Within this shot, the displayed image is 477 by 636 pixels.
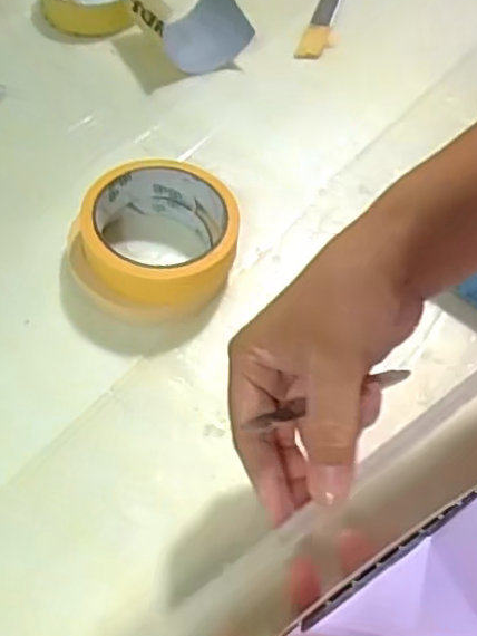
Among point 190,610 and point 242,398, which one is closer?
point 242,398

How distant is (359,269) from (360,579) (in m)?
0.120

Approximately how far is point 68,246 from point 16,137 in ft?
0.434

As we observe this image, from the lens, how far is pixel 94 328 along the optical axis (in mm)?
424

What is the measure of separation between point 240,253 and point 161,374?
0.343 feet

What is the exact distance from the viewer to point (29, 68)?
1.809 feet

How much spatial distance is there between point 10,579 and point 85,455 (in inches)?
2.84

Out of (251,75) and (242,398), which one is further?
(251,75)

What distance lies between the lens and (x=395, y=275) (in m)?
0.294

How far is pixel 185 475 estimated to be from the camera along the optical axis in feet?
1.236

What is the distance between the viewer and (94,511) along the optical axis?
0.361m

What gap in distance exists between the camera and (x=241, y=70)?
564 mm

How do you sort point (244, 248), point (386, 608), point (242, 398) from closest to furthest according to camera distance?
1. point (386, 608)
2. point (242, 398)
3. point (244, 248)

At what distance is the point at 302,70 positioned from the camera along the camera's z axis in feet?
1.893

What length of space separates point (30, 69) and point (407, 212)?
36.9 cm

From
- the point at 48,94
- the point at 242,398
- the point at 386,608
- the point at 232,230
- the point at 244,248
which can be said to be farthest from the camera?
the point at 48,94

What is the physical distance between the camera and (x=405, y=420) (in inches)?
16.18

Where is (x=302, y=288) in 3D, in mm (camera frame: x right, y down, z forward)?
(27, -12, 302)

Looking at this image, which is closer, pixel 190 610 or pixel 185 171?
pixel 190 610

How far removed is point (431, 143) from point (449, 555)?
0.370m

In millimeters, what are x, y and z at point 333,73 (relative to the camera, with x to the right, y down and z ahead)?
(75, -192, 575)

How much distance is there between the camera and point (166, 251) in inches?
18.28

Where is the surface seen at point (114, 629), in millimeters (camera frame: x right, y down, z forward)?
(-58, 145, 327)
